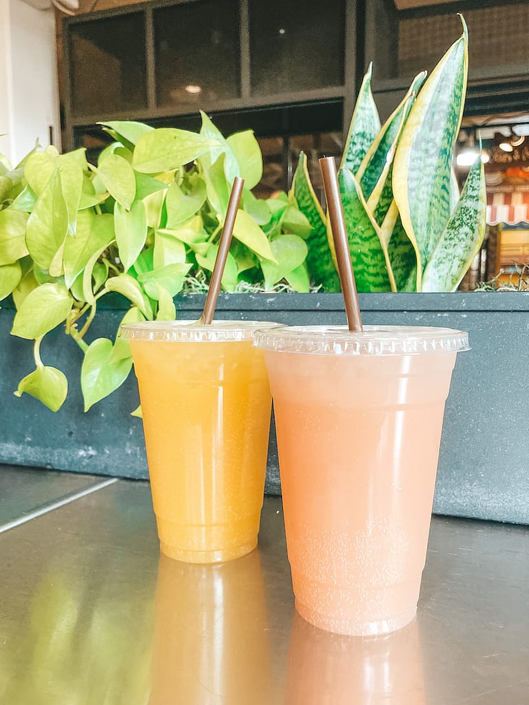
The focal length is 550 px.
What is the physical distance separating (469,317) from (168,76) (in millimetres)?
2130

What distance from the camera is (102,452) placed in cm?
68

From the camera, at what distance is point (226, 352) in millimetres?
429

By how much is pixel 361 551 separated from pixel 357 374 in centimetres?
12

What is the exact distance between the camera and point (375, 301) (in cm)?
53

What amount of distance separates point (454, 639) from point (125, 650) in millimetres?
216

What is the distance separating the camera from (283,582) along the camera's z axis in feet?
1.43

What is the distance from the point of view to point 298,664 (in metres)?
0.34

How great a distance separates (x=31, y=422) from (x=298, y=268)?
397 millimetres

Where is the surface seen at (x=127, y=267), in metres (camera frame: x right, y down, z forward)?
(-0.13, -0.08, 0.52)

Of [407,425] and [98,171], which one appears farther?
[98,171]

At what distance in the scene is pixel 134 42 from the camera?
89.5 inches

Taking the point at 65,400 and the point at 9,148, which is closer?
the point at 65,400

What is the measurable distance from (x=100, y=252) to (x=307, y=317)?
22 centimetres

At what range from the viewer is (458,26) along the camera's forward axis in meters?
2.04

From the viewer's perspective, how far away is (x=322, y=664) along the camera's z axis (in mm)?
336

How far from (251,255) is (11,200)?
0.93 feet

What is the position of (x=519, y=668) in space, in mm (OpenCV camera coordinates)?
(155, 192, 332)

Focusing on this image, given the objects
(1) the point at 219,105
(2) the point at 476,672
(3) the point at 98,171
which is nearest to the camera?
(2) the point at 476,672

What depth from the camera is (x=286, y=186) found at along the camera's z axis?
244 cm

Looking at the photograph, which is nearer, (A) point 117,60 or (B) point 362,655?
(B) point 362,655

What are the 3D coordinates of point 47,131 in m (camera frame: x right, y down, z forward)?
(-1.03, -1.04, 2.58)

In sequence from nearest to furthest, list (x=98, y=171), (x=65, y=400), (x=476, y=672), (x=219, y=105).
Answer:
(x=476, y=672), (x=98, y=171), (x=65, y=400), (x=219, y=105)
